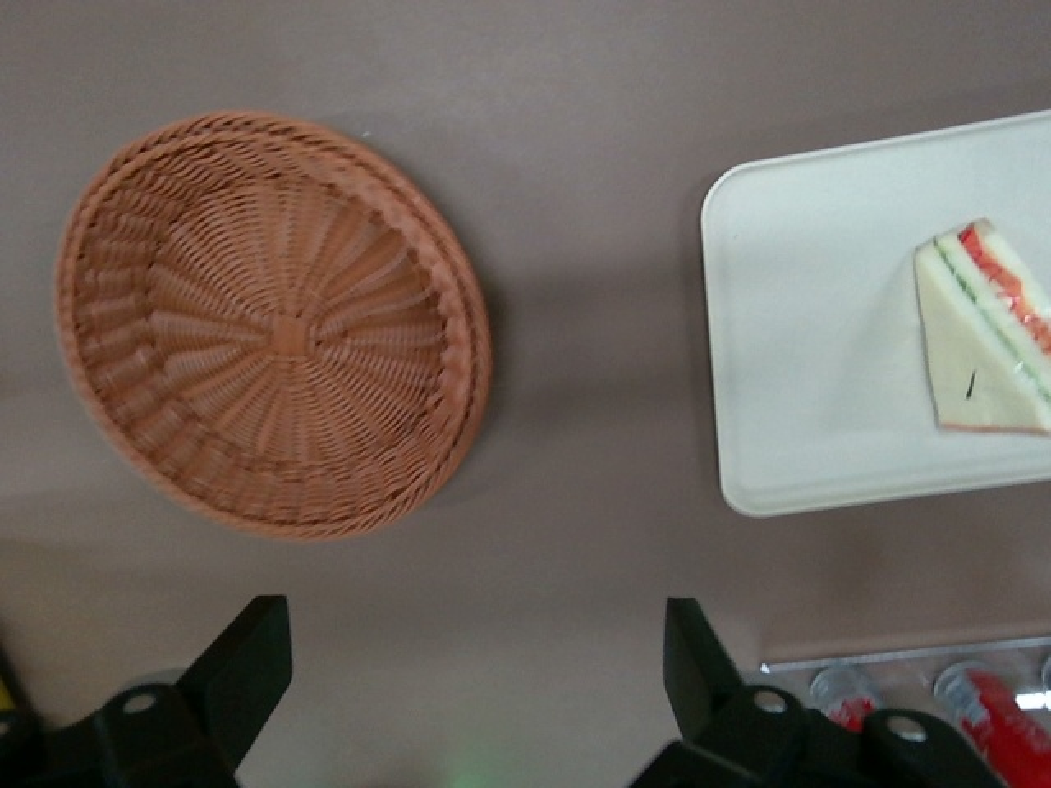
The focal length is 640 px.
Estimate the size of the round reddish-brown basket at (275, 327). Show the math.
Real size ≈ 28.9 cm
Opposite edges: (110, 161), (438, 489)
Size in the image = √((438 − 110)² + (489 − 161)²) = 464 px
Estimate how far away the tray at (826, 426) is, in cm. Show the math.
Real size ≈ 26.9 cm
Opposite edges: (873, 143), (900, 498)
Size in the image = √((900 − 873)² + (498 − 143)²) = 356 px
Distance from the camera = focal length × real size ÷ size in the image = 640 × 26.9 ÷ 356 = 48.4 cm
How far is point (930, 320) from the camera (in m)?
0.444
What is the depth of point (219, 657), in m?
0.118
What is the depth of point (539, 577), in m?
0.544
